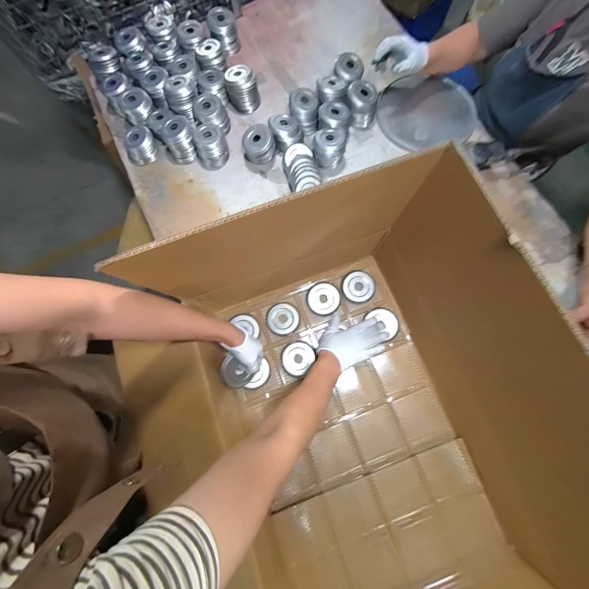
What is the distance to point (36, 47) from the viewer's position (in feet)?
3.415

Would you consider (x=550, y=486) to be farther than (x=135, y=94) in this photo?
No

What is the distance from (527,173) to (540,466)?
35.75 inches

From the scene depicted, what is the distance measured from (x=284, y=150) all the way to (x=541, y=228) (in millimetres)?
748

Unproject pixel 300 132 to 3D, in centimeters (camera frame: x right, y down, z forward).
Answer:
(1.7, -46.1, 71.1)

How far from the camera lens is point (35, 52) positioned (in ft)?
3.440

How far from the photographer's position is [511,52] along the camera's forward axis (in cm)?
66.5

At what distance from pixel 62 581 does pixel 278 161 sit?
83.5 centimetres

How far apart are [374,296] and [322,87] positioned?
0.613 m

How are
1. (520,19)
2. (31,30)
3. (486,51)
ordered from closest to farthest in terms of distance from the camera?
(520,19), (486,51), (31,30)

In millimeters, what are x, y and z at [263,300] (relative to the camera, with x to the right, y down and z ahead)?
(-79, 16, 634)

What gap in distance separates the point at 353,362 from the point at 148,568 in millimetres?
464

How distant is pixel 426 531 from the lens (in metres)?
0.587

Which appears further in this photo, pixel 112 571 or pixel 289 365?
pixel 289 365

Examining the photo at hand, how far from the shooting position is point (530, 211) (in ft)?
2.314

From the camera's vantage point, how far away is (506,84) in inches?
26.18

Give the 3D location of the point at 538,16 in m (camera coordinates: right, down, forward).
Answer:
(0.598, -0.681, 0.610)

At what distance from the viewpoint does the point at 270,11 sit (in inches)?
35.15

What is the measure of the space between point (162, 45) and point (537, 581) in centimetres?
160.2

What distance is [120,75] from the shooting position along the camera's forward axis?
78.1cm

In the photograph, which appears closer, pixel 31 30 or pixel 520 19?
pixel 520 19

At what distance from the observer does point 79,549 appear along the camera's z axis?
168mm

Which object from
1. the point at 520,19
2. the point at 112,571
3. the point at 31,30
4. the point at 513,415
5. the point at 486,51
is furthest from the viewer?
the point at 31,30
